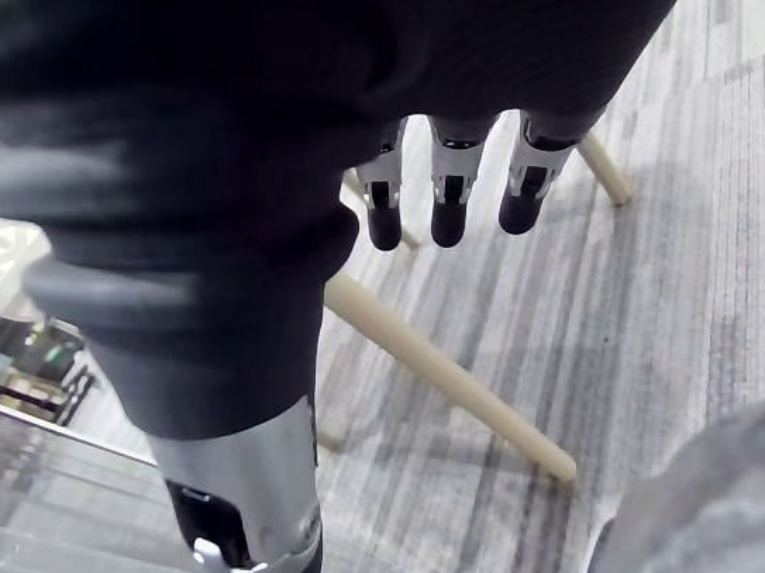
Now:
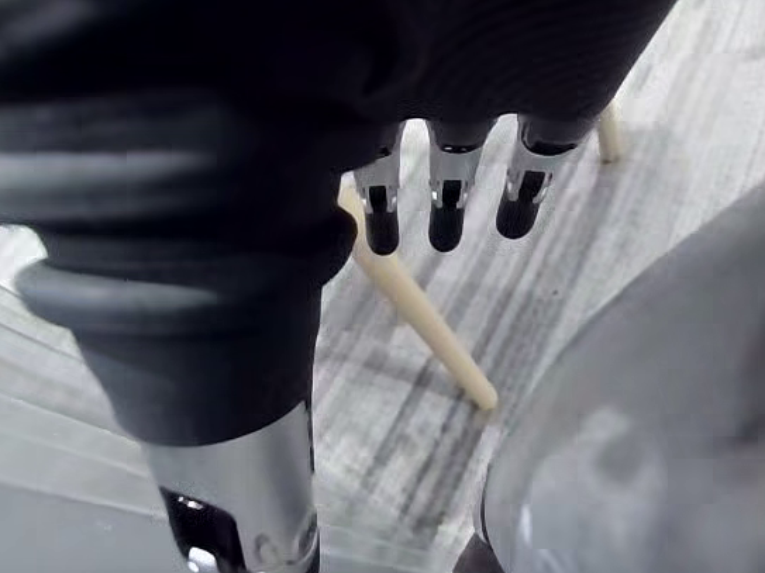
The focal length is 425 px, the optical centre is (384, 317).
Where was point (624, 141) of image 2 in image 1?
[631, 183]
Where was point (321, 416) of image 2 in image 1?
[396, 517]
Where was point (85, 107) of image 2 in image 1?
on the gripper
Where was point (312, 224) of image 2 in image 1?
on the gripper
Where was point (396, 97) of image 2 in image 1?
on the gripper
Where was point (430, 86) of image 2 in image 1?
on the gripper
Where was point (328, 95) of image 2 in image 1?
on the gripper
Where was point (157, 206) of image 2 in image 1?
on the gripper
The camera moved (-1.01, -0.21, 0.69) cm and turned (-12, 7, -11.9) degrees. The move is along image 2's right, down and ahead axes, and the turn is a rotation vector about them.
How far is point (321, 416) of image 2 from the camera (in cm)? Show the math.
In image 1: (396, 517)
Lens distortion: small
Corrected for the turn = (396, 517) rotated by (12, -7, 11.9) degrees = (315, 412)
Parallax in x = 315 - 321 = -6 px, too small to triangulate
Depth: about 55.6 cm
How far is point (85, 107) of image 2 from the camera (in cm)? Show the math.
In image 1: it moves with the camera, so can't triangulate
Depth: about 4.2 cm
